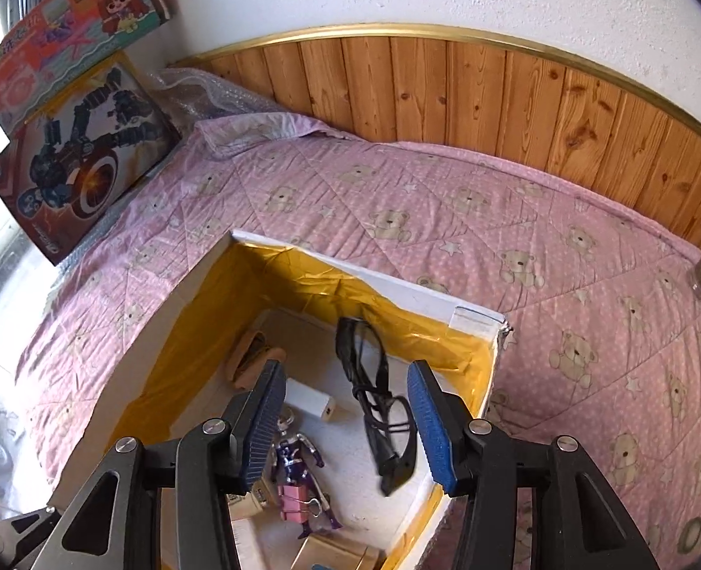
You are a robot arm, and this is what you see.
Find the depth of the pink binder clip at column 297, row 502. (in metres)
0.194 m
From the camera's point of view, which is nearer: the pink bear-print quilt at column 447, row 216 or the point at column 304, row 311?
the point at column 304, row 311
Please report the distance between the lens and the point at column 531, row 242. (in metres)
0.354 m
Quick one: depth of the point at column 507, row 116? (in metres)
0.386 m
i need the depth for the point at column 116, row 164
(in metres)
0.521 m
Which object lies further away from the lens, the point at column 282, row 452 or the point at column 276, row 73?
the point at column 276, row 73
How far is the pink bear-print quilt at column 447, row 216 from the pink binder clip at column 297, row 502? (in metres)
0.374 m
How far off is the point at column 446, row 185 from whoever took this picture? (in metres)
0.437 m
